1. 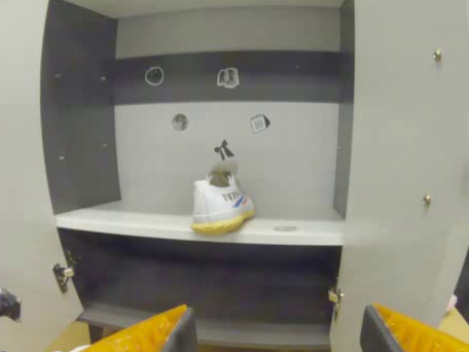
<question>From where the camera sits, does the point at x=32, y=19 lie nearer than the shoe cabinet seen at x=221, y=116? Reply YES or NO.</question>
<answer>YES</answer>
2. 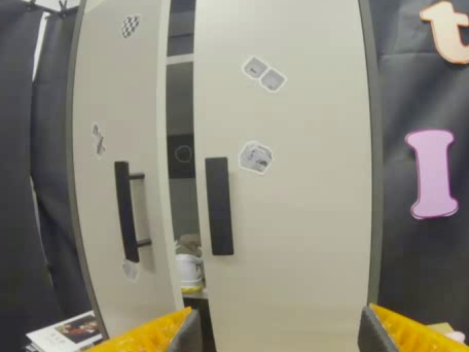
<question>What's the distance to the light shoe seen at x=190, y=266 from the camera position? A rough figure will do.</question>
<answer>0.53 m from the camera.</answer>
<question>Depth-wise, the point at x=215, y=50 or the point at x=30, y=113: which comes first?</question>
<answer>The nearer one is the point at x=215, y=50.</answer>
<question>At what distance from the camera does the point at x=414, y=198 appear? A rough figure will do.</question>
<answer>0.92 m from the camera.</answer>
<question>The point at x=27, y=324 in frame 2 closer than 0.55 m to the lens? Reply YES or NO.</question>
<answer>NO</answer>
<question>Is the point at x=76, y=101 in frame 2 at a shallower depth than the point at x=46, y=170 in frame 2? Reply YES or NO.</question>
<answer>YES</answer>
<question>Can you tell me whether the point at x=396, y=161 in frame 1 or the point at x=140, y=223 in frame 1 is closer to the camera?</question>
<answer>The point at x=396, y=161 in frame 1 is closest.</answer>
